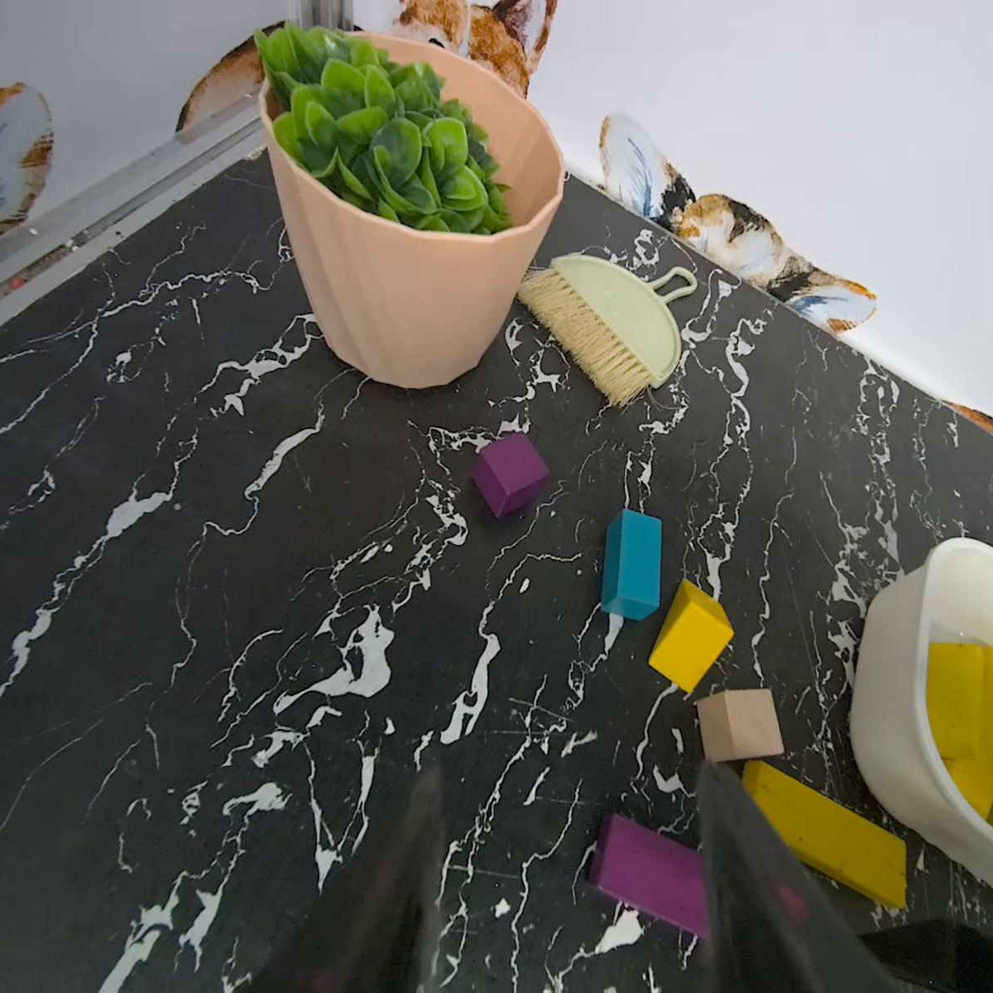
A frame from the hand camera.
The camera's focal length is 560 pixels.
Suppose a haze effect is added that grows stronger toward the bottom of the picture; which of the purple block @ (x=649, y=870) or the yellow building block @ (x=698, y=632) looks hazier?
the purple block
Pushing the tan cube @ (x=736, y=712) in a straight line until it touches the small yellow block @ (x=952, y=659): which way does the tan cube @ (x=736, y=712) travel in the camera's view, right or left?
right
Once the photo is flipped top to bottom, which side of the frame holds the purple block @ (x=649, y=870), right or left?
right
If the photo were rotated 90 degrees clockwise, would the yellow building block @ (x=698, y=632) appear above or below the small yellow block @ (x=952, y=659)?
above
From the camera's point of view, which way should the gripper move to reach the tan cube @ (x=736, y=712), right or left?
right
